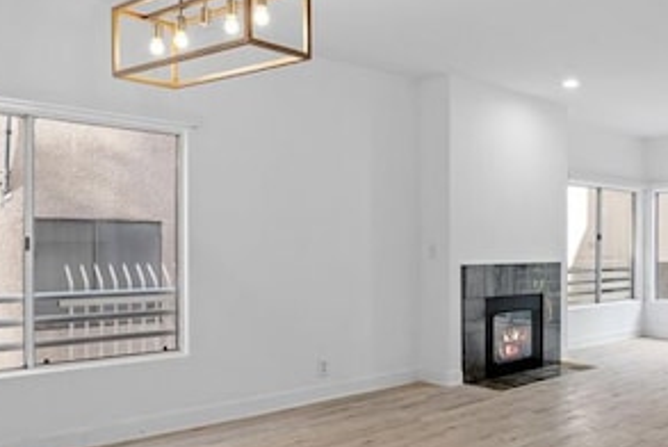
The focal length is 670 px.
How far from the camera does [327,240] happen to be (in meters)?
5.69

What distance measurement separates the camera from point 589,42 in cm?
494

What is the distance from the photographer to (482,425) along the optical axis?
15.3ft

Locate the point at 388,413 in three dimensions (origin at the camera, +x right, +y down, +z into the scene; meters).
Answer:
(0.43, 1.44, 5.06)

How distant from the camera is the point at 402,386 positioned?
6.02m

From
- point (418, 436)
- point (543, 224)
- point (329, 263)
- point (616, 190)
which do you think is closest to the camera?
point (418, 436)

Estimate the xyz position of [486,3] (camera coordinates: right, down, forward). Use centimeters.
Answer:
(99, -141, 427)

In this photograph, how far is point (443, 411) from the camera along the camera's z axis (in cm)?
507

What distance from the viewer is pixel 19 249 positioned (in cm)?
448

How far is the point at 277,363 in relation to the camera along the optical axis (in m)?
5.35

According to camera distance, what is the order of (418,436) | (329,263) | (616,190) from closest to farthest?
1. (418,436)
2. (329,263)
3. (616,190)

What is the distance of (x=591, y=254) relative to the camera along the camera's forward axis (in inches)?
331

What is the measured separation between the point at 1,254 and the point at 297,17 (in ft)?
7.94

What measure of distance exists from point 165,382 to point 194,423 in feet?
1.23

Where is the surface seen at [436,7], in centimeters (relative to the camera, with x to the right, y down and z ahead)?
(69, -141, 439)

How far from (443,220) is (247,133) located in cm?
192

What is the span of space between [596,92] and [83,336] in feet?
16.5

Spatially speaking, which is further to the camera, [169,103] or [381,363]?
[381,363]

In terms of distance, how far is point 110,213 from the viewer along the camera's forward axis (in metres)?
4.83

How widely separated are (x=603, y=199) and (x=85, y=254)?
647 cm

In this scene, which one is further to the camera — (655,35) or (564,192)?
(564,192)

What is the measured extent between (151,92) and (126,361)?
1.79 m
